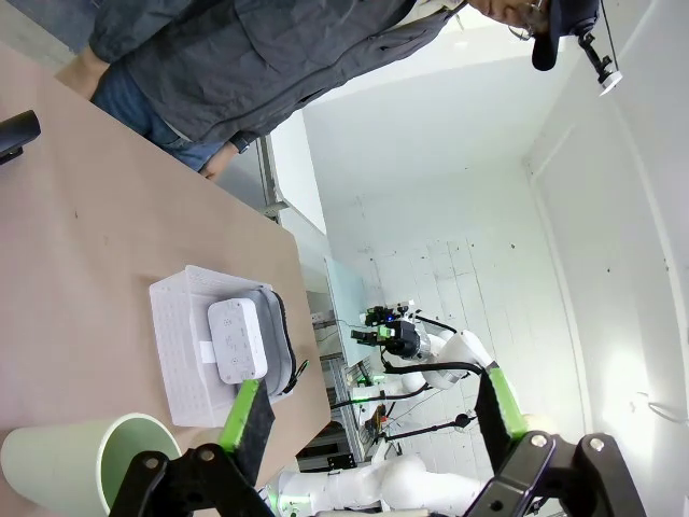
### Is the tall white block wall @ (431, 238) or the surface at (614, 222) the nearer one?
The surface at (614, 222) is closest.

